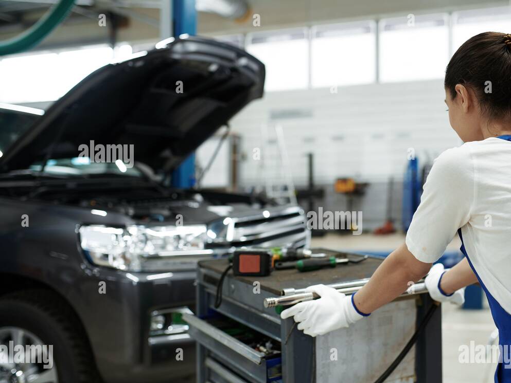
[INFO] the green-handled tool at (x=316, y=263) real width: 0.04 metres
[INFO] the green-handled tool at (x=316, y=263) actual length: 0.29 metres
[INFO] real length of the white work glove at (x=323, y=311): 0.21 metres
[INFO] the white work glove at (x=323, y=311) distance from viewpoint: 1.76 metres
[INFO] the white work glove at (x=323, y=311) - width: 0.12 metres
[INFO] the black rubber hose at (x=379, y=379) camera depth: 1.91 metres
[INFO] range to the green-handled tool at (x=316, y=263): 2.15 metres
